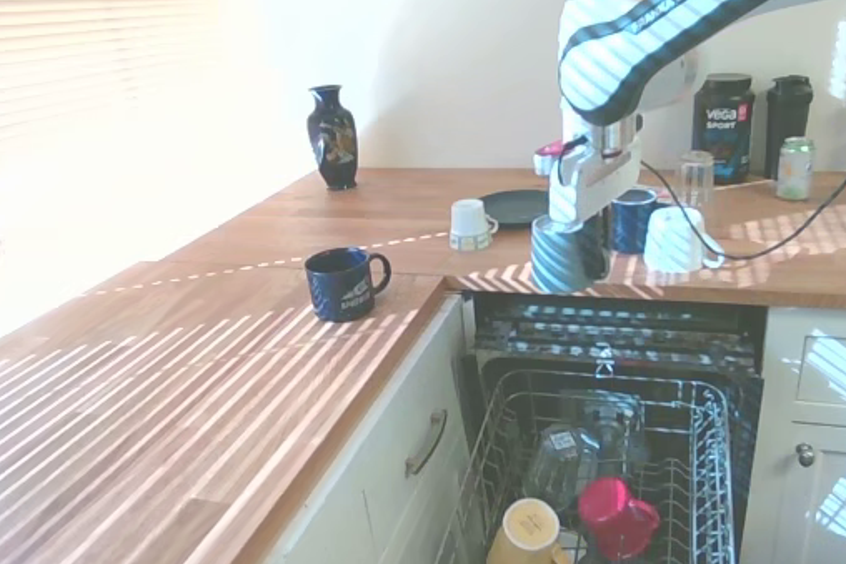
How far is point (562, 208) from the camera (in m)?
0.762
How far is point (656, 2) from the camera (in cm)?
57.9
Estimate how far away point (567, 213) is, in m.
0.760
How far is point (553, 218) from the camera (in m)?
0.773
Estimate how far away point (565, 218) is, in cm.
76.4
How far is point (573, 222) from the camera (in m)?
0.763
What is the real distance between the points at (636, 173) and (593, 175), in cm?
13.2
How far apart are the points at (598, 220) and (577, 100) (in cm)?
21.8
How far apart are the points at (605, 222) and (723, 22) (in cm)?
34.1
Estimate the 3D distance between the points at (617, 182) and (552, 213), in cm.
12.6
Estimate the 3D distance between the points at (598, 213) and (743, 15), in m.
0.325
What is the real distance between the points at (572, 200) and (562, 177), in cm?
2.9
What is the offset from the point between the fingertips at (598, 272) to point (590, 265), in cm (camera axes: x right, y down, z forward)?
-1.3, -0.9, -0.9
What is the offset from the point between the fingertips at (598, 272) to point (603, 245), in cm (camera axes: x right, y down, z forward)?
0.2, -3.5, -2.6
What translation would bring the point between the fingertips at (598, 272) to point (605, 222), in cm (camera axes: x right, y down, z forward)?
0.3, -6.5, -3.1
